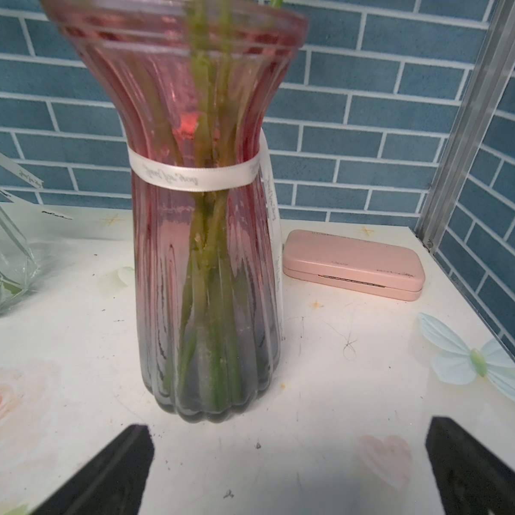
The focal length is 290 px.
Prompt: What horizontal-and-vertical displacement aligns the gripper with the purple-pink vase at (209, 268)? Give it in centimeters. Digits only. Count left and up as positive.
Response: +3.8, +2.0

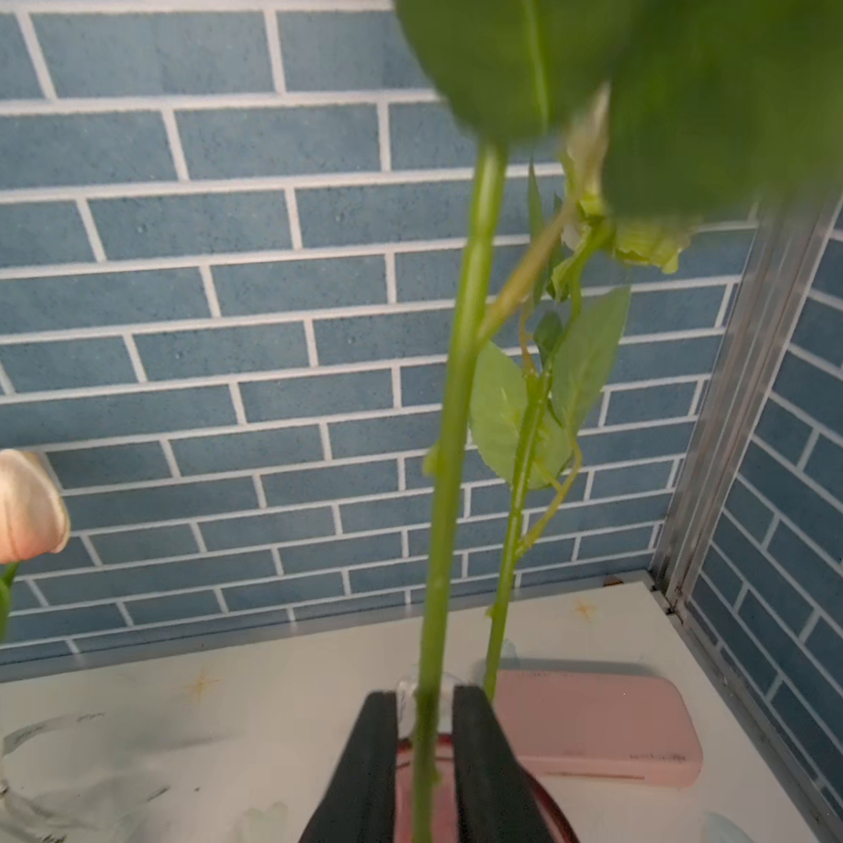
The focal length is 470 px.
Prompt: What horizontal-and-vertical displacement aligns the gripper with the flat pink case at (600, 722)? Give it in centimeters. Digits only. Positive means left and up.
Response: -15.1, -27.8

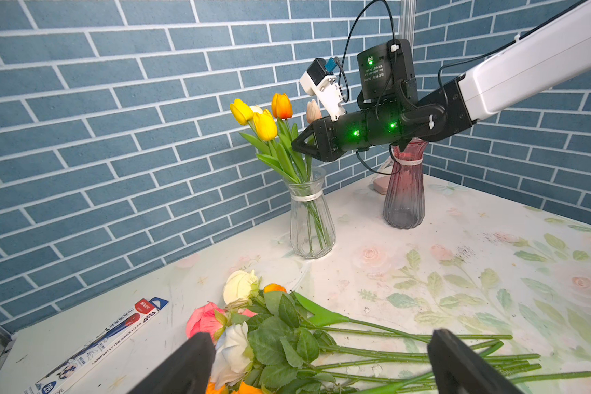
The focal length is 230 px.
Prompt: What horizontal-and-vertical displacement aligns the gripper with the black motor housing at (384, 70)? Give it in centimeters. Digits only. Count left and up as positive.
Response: -8.8, +9.8

